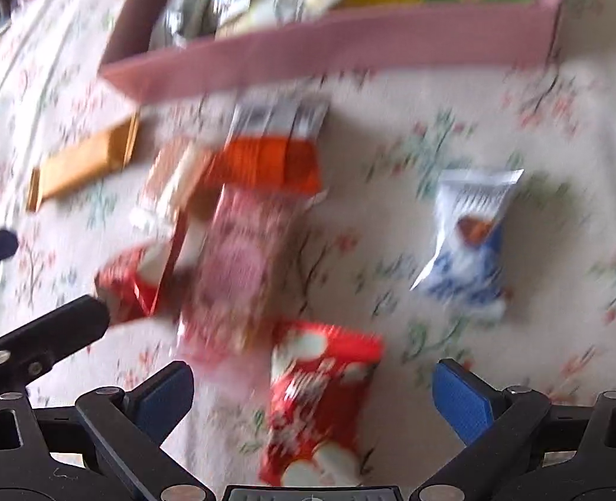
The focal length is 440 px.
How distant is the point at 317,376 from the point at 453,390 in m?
0.05

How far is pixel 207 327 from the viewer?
7.02 inches

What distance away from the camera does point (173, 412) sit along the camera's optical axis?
0.11 m

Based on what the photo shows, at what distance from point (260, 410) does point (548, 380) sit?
4.86 inches

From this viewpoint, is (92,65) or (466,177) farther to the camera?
(92,65)

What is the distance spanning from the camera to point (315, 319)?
19.2 centimetres

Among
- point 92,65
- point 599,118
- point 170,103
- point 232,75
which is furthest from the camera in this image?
point 92,65

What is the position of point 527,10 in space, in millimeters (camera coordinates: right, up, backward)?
(96, 106, -156)

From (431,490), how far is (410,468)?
117 millimetres

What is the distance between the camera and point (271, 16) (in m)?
0.21

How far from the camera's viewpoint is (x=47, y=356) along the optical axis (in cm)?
13.4

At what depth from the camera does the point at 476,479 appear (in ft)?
0.19

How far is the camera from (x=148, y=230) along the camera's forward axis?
9.18 inches

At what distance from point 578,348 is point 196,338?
15.8 centimetres

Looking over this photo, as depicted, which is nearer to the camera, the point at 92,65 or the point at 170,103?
the point at 170,103

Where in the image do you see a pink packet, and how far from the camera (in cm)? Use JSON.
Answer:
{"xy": [237, 267], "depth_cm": 18.0}

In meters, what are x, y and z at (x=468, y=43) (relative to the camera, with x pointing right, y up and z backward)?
(0.076, 0.100, -0.185)

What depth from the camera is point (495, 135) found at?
18.8 cm
